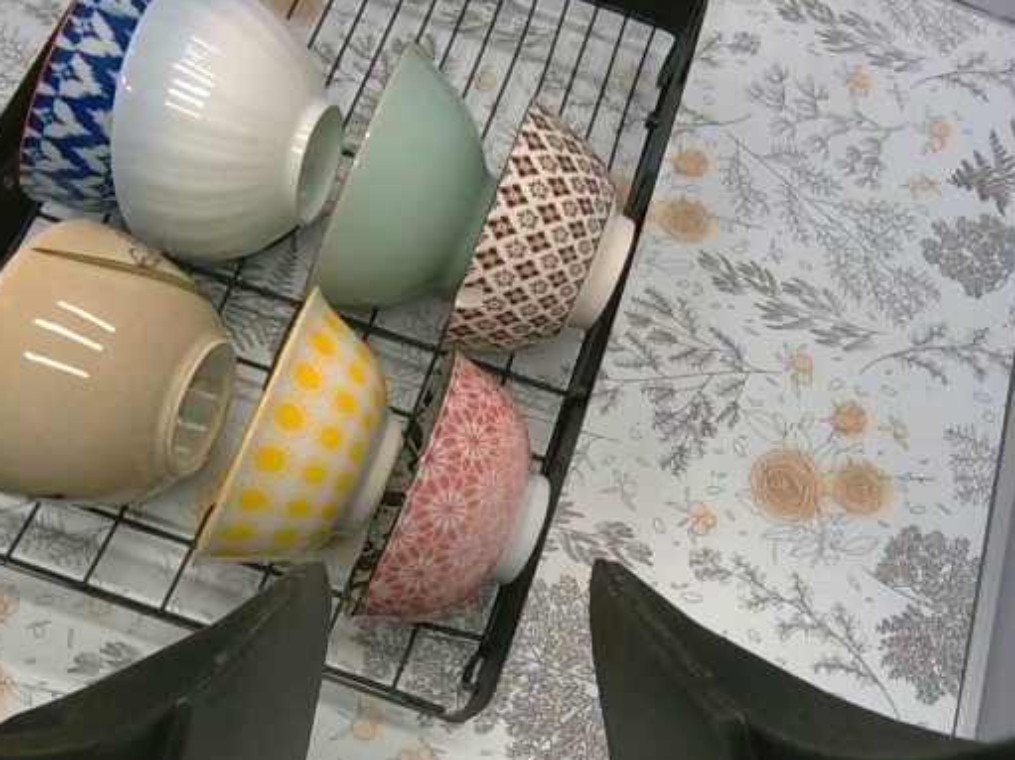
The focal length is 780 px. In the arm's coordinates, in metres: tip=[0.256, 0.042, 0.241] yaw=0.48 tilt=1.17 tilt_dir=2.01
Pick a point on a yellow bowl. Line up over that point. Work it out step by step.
Yellow bowl: pixel (308, 475)
Going straight down, the gripper lands at: (416, 658)
Error right in the image ≈ -0.042 m
Error up in the image ≈ 0.055 m
Image right, in the arm's axes = (cos(yaw), sin(yaw)) = (cos(0.48), sin(0.48)) = (0.887, 0.462)
Image up, in the arm's axes = (-sin(yaw), cos(yaw)) = (-0.462, 0.887)
Move = error right × image right + error up × image up = -0.042 × (0.887, 0.462) + 0.055 × (-0.462, 0.887) = (-0.063, 0.029) m
New position = tip + move = (0.256, 0.042) + (-0.063, 0.029) = (0.193, 0.071) m
Length of the move = √((-0.063)² + 0.029²) = 0.069 m
Lined up before the move (within 0.02 m)? 0.069 ≥ 0.02, so no
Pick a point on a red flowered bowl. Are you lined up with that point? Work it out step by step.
Red flowered bowl: pixel (457, 524)
Going straight down, the gripper lands at: (416, 658)
Error right in the image ≈ 0.010 m
Error up in the image ≈ 0.038 m
Image right, in the arm's axes = (cos(yaw), sin(yaw)) = (cos(0.48), sin(0.48)) = (0.887, 0.462)
Image up, in the arm's axes = (-sin(yaw), cos(yaw)) = (-0.462, 0.887)
Move = error right × image right + error up × image up = 0.010 × (0.887, 0.462) + 0.038 × (-0.462, 0.887) = (-0.009, 0.038) m
New position = tip + move = (0.256, 0.042) + (-0.009, 0.038) = (0.247, 0.080) m
Length of the move = √((-0.009)² + 0.038²) = 0.039 m
Lined up (within 0.02 m)? 0.039 ≥ 0.02, so no
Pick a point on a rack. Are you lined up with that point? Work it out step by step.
Rack: pixel (608, 64)
Going straight down, the gripper lands at: (416, 658)
Error right in the image ≈ 0.105 m
Error up in the image ≈ 0.345 m
Image right, in the arm's axes = (cos(yaw), sin(yaw)) = (cos(0.48), sin(0.48)) = (0.887, 0.462)
Image up, in the arm's axes = (-sin(yaw), cos(yaw)) = (-0.462, 0.887)
Move = error right × image right + error up × image up = 0.105 × (0.887, 0.462) + 0.345 × (-0.462, 0.887) = (-0.066, 0.355) m
New position = tip + move = (0.256, 0.042) + (-0.066, 0.355) = (0.190, 0.397) m
Length of the move = √((-0.066)² + 0.355²) = 0.361 m
Lined up (within 0.02 m)? 0.361 ≥ 0.02, so no
